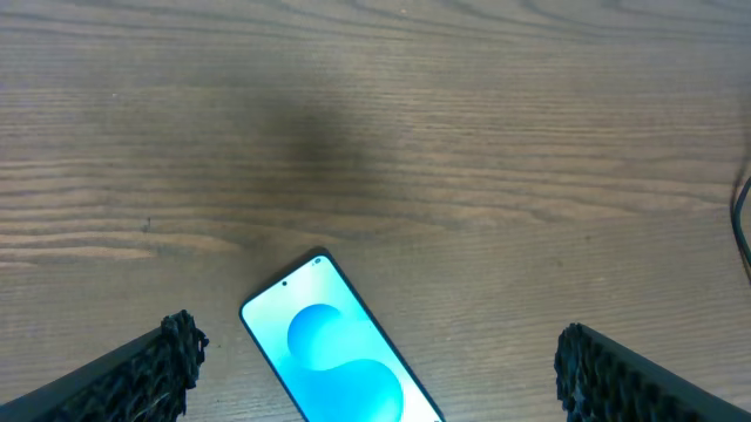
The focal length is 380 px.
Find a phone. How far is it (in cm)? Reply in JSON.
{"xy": [350, 382], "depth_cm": 25.9}
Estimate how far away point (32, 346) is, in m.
0.244
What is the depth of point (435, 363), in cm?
27.9
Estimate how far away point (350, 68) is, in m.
0.346
